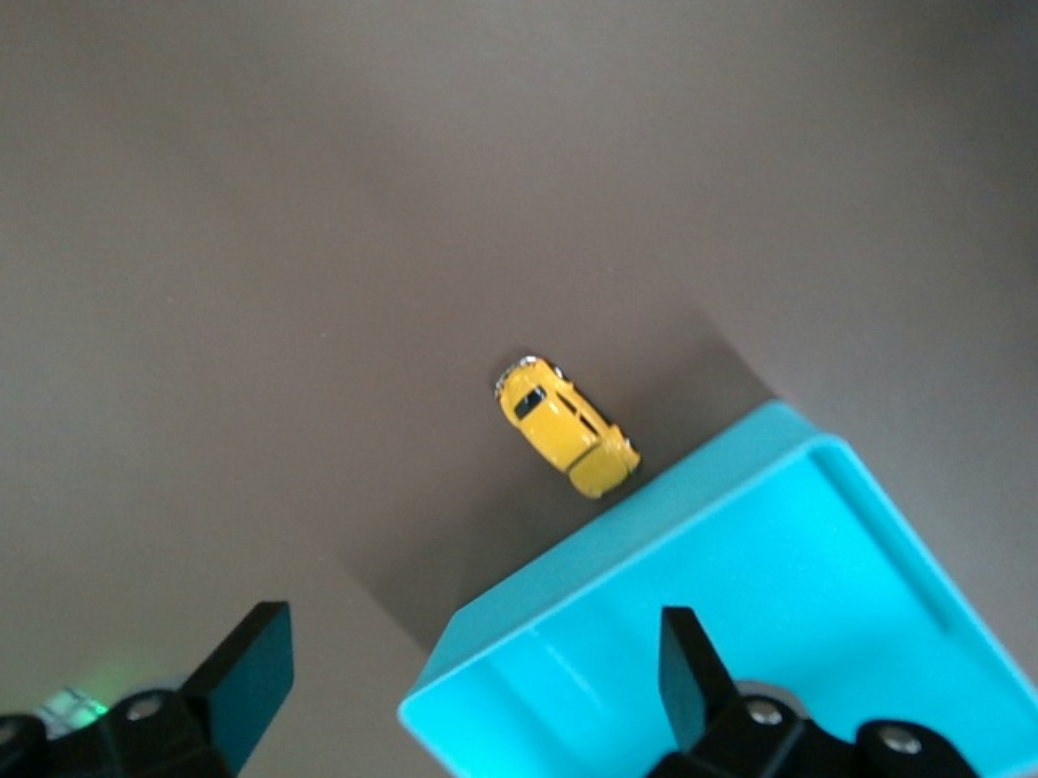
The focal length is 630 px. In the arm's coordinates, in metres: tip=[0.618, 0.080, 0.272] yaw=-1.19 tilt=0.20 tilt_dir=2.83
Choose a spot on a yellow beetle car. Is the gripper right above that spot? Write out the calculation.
Yellow beetle car: pixel (542, 404)
Where the gripper would land: (553, 377)
Error right in the picture ≈ -0.006 m
Error up in the picture ≈ -0.015 m
Picture right, in the arm's axes = (cos(yaw), sin(yaw)) = (cos(-1.19), sin(-1.19)) = (0.372, -0.928)
Picture up, in the arm's axes = (-sin(yaw), cos(yaw)) = (0.928, 0.372)
Move = error right × picture right + error up × picture up = -0.006 × (0.372, -0.928) + (-0.015) × (0.928, 0.372) = (-0.016, 0.000) m
New position = tip + move = (0.618, 0.080) + (-0.016, 0.000) = (0.602, 0.080) m
Length of the move = √((-0.016)² + 0.000²) = 0.016 m
Lined up (within 0.02 m)? 0.016 < 0.02, so yes
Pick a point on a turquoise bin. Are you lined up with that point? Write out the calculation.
Turquoise bin: pixel (769, 534)
Where the gripper would land: (553, 377)
Error right in the picture ≈ 0.154 m
Error up in the picture ≈ -0.116 m
Picture right, in the arm's axes = (cos(yaw), sin(yaw)) = (cos(-1.19), sin(-1.19)) = (0.372, -0.928)
Picture up, in the arm's axes = (-sin(yaw), cos(yaw)) = (0.928, 0.372)
Move = error right × picture right + error up × picture up = 0.154 × (0.372, -0.928) + (-0.116) × (0.928, 0.372) = (-0.050, -0.186) m
New position = tip + move = (0.618, 0.080) + (-0.050, -0.186) = (0.568, -0.106) m
Length of the move = √((-0.050)² + (-0.186)²) = 0.193 m
Lined up (within 0.02 m)? 0.193 ≥ 0.02, so no
